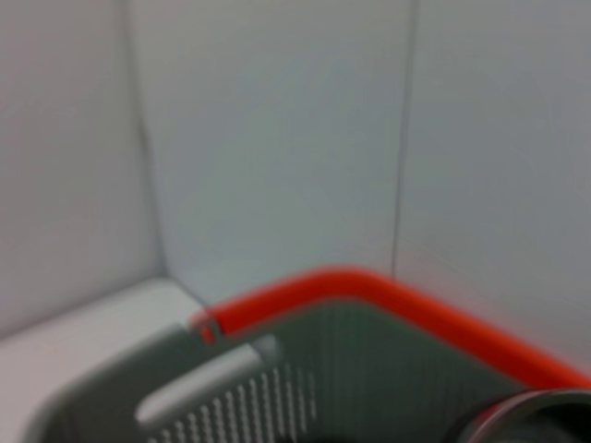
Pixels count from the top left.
Question: Estimate how far from the lens the spot at 390,193 is. A rough figure will do.
Answer: About 394 mm.

Question: What's the z-distance of the spot at 319,292 from the camera? A rough figure will do.
Answer: About 409 mm.

Question: From the camera, how far is the spot at 180,182? A rough figure will do.
Answer: About 640 mm.

Question: Between the spot at 300,175 and the spot at 446,380, which is nearer the lens?
Answer: The spot at 446,380.

Question: please estimate depth for the spot at 512,115
A rough figure will do.
Answer: About 303 mm.

